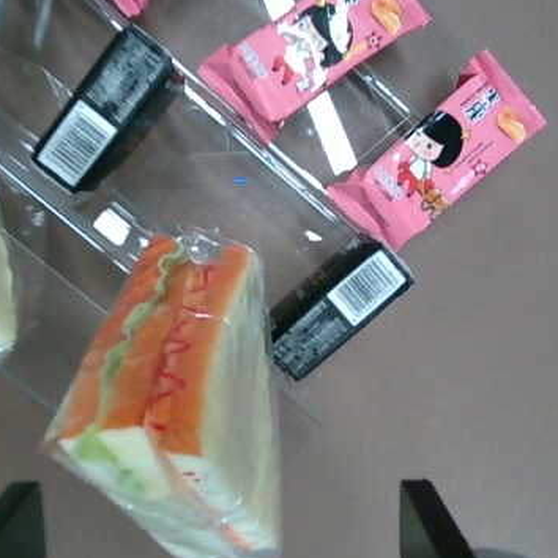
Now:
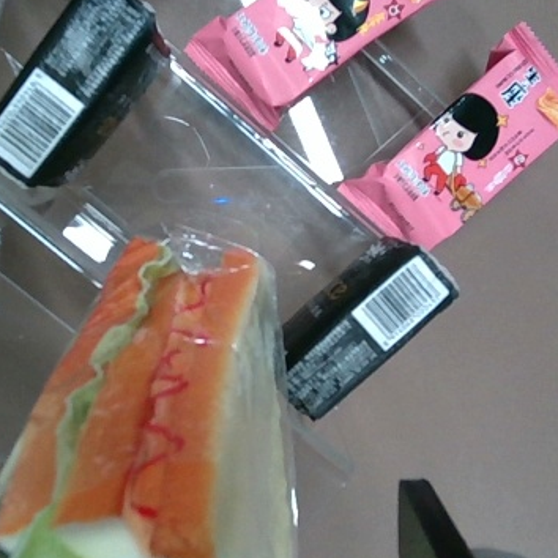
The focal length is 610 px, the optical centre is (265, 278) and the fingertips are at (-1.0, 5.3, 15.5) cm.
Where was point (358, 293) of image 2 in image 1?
[333, 280]
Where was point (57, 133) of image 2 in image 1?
[95, 151]
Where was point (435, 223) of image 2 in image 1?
[408, 220]
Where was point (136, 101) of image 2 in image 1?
[157, 121]
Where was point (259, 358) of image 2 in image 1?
[246, 329]
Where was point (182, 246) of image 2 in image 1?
[191, 242]
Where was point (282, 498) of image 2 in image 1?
[266, 437]
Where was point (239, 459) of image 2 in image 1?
[225, 397]
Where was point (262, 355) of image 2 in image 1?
[249, 327]
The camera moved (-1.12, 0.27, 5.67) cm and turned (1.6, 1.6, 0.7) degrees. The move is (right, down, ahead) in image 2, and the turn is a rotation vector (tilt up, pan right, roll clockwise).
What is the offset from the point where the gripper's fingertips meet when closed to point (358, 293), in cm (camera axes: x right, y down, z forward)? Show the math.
Match in image 1: (333, 280)
Lens distortion: small
Without the rotation = (333, 280) rotated by (-1.6, -1.6, -0.7) degrees = (316, 296)
Shift in x = 316 − 358 = -42 px
Pixels from centre = 316 − 265 = 51 px
Depth = (focal length × move right − pixels from centre × move ahead) / shift = (610 × (-1.12) − 51 × 5.67) / (-42) = (-683.2 − 289.17) / (-42) = -972.37 / (-42) = 23.2 cm
Right of the camera = (x − centre x) × depth / focal length = (358 − 265) × 23.2 / 610 = 3.5 cm
Down from the camera = (y − centre y) × depth / focal length = (293 − 278) × 23.2 / 610 = 0.6 cm
From the fingertips = (right, down, depth) − fingertips = (3.5, 0.6, 23.2) − (-1.0, 5.3, 15.5) = (4.5, -4.7, 7.7) cm
Is that point where the fingertips would close? no
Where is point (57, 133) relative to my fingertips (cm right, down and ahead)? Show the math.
Match in image 1: (95, 151)
Lens distortion: small
Without the rotation = (95, 151) rotated by (-1.6, -1.6, -0.7) degrees = (76, 170)
Shift in y = 170 − 133 = 37 px
Pixels from centre = 170 − 278 = -108 px
Depth = (focal length × move down − pixels from centre × move ahead) / shift = (610 × 0.27 − (-108) × 5.67) / 37 = (164.7 − (-612.36)) / 37 = 777.06 / 37 = 21.0 cm
Right of the camera = (x − centre x) × depth / focal length = (57 − 265) × 21.0 / 610 = -7.2 cm
Down from the camera = (y − centre y) × depth / focal length = (133 − 278) × 21.0 / 610 = -5.0 cm
From the fingertips = (right, down, depth) − fingertips = (-7.2, -5.0, 21.0) − (-1.0, 5.3, 15.5) = (-6.2, -10.3, 5.5) cm
Is that point where the fingertips would close? no
